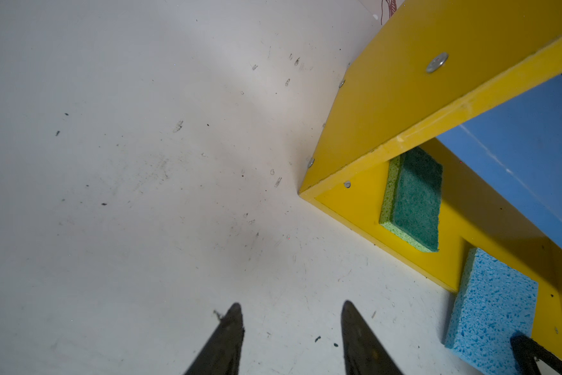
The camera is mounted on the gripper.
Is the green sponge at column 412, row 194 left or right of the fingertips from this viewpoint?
right
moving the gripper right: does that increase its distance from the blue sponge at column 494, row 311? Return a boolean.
false
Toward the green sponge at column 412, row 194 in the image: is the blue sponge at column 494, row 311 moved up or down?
up
